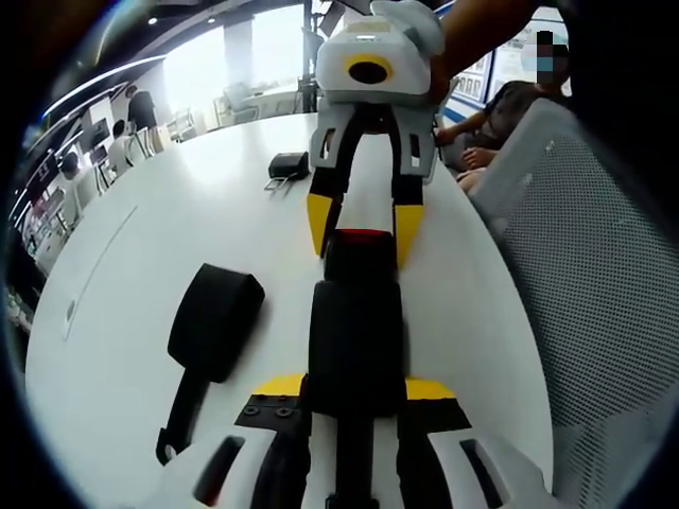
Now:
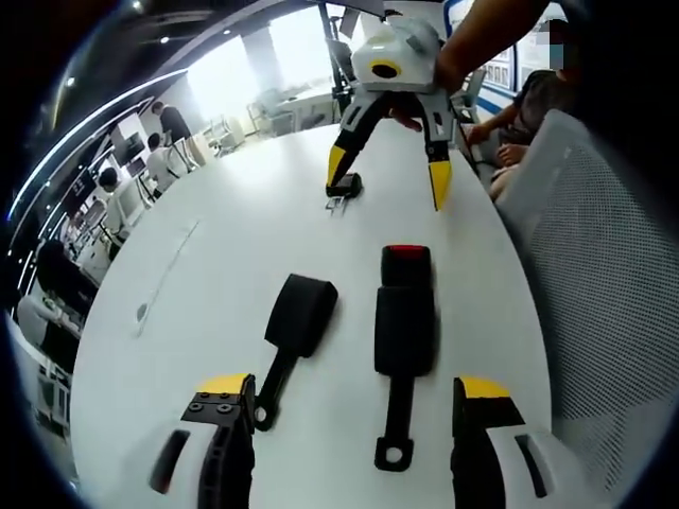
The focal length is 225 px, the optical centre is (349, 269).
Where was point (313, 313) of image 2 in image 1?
[227, 318]
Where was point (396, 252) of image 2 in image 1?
[347, 238]
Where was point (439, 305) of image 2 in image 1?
[406, 309]
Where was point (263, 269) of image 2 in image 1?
[184, 261]
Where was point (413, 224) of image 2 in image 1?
[369, 209]
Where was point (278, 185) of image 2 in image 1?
[221, 168]
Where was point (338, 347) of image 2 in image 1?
[264, 367]
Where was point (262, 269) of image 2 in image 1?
[183, 261]
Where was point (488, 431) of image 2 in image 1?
on the gripper
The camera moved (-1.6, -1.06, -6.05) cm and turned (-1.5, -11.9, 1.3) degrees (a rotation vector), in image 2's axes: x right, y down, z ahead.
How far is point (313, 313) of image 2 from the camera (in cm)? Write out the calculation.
In image 1: (227, 318)
Lens distortion: too large to triangulate
Depth ≈ 19.6 cm
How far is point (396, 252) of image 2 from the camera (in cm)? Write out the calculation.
In image 1: (347, 238)
Lens distortion: small
Corrected for the turn = (347, 238) rotated by (1.5, 11.9, -1.3) degrees = (394, 231)
Shift in y = 231 - 252 = -21 px
Pixels from centre = 231 - 269 = -38 px
Depth = (focal length × move down - pixels from centre × move ahead) / shift = (225 × (-1.06) - (-38) × (-6.05)) / (-21) = (-238.5 - 229.9) / (-21) = -468.4 / (-21) = 22.3 cm
